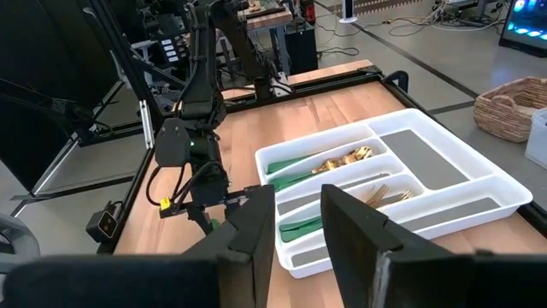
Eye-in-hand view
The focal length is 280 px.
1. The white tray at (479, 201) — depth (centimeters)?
Somewhere near 46.2 centimeters.
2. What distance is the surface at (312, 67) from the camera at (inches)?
The surface at (312, 67) sits about 112.1 inches away.
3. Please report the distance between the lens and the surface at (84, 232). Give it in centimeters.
Around 200.2 centimeters.
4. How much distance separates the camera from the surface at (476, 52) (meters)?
That's 2.782 meters.
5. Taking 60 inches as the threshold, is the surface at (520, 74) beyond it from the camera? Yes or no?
yes
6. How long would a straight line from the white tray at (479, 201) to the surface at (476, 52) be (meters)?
Estimated: 3.085 meters.
